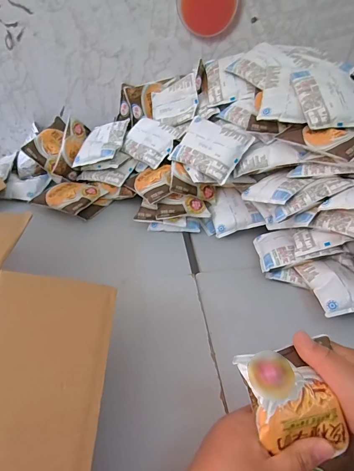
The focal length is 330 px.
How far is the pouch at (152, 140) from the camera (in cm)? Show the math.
Edge pixels: (129, 130), (170, 152)
Real span ~ 9.6 cm
Span in pixels = sqrt((170 - 129)**2 + (152 - 130)**2) = 47 px
Distance = focal length * real span / span in pixels = 330 * 9.6 / 47 = 67.4 cm
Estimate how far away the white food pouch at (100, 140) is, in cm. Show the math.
Edge pixels: (72, 167), (129, 119)
Real span ~ 15.4 cm
Span in pixels = sqrt((129 - 72)**2 + (167 - 119)**2) = 75 px
Distance = focal length * real span / span in pixels = 330 * 15.4 / 75 = 67.8 cm
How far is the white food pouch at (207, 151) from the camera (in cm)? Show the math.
Edge pixels: (185, 133), (239, 161)
Real span ~ 10.7 cm
Span in pixels = sqrt((239 - 185)**2 + (161 - 133)**2) = 61 px
Distance = focal length * real span / span in pixels = 330 * 10.7 / 61 = 57.9 cm
